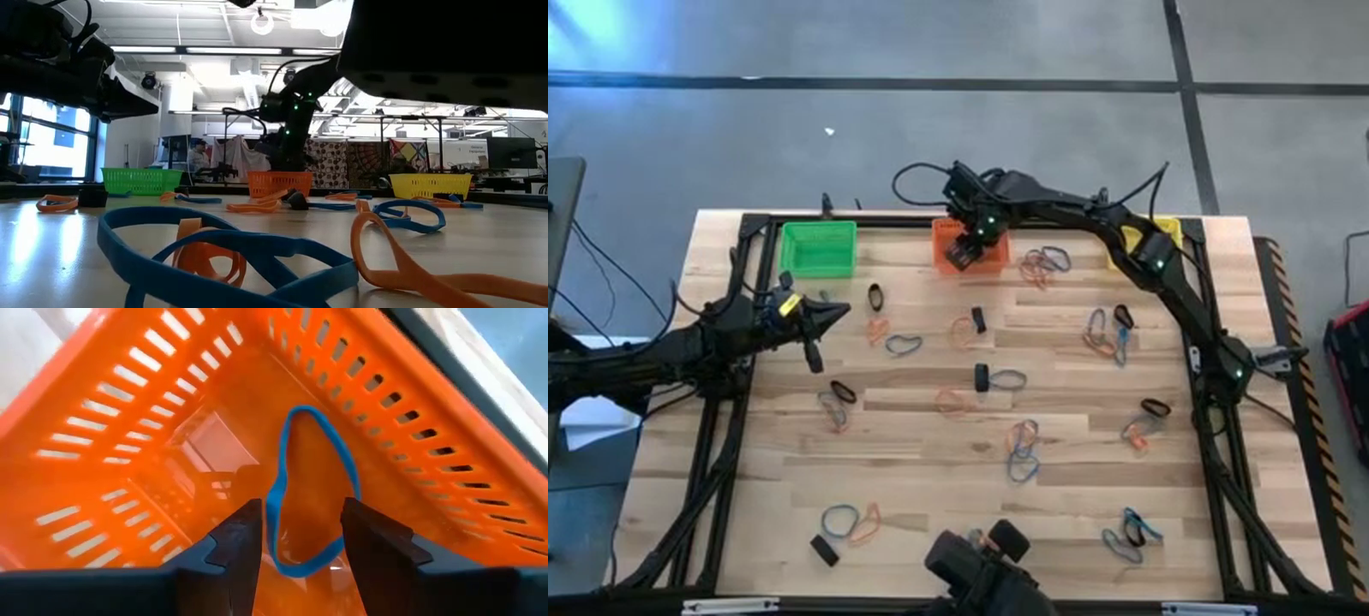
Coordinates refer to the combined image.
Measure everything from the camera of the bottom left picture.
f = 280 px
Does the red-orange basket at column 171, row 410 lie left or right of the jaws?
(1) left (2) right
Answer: (1)
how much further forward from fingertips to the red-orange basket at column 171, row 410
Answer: 0.018 m
